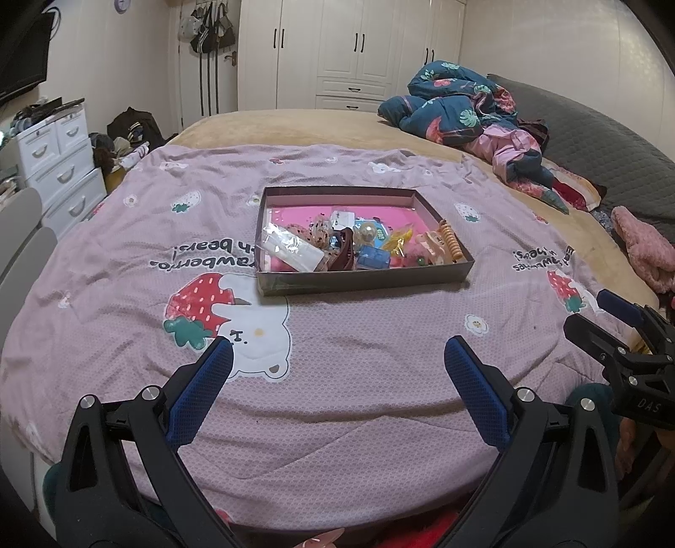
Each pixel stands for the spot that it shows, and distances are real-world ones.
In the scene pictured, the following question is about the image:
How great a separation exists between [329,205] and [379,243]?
141mm

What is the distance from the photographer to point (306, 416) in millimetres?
199

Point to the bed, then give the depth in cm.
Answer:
(295, 392), 21.6 cm

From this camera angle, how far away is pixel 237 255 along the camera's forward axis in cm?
34.7

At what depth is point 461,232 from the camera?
44.6 cm

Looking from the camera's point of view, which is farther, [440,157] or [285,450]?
[440,157]

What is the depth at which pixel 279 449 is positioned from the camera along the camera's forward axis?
0.18m

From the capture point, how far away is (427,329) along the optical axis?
0.944 ft

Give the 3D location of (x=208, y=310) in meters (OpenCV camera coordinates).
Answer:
(-0.150, 0.049, 0.273)

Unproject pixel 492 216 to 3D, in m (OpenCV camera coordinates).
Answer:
(0.352, -0.118, 0.505)

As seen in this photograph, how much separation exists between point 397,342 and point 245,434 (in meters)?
0.18

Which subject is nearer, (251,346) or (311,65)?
(251,346)

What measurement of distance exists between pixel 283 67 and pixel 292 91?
29.0 cm

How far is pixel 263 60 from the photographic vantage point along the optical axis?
1.85 metres

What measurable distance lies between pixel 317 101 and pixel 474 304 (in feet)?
8.69

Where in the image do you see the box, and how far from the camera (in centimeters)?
[363, 282], 31.7 centimeters

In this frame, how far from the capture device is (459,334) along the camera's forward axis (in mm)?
285

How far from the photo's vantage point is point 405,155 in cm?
73.5

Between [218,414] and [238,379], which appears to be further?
[238,379]
